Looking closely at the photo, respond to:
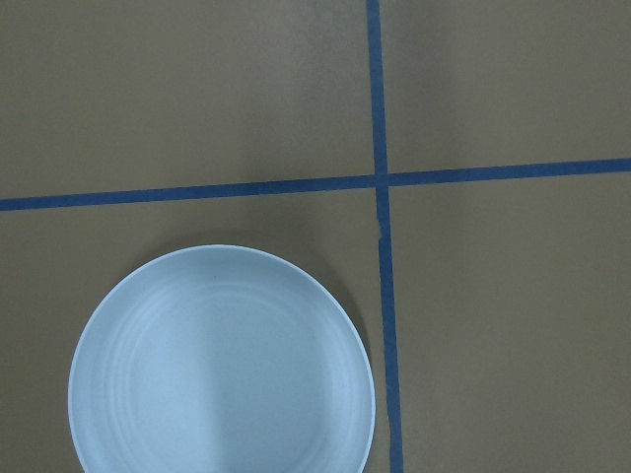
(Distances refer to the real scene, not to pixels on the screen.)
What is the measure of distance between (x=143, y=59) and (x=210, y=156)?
0.326ft

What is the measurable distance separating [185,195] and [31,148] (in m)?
0.14

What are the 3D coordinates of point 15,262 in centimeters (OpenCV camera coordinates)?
(-25.1, 2.3, 37.9)

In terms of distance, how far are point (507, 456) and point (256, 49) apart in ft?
1.21

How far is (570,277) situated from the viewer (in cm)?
34.1

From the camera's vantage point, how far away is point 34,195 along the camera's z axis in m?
0.38

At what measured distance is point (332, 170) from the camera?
0.36 m

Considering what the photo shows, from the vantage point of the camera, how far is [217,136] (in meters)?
0.37

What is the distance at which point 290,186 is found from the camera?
1.188 ft

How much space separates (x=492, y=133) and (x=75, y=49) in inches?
13.67

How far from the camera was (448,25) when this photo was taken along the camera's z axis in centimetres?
35.5

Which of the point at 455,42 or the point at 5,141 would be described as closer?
the point at 455,42

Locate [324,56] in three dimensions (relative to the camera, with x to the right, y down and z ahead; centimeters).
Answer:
(0.6, -14.2, 36.3)

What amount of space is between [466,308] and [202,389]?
0.21m

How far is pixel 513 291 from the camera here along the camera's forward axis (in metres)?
0.34

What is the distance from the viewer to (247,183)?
36.5 centimetres

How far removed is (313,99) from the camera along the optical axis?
362mm

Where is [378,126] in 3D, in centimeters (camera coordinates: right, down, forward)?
(4.8, -8.5, 35.7)

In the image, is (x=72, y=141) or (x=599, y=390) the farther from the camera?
(x=72, y=141)

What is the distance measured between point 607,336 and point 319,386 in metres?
0.22
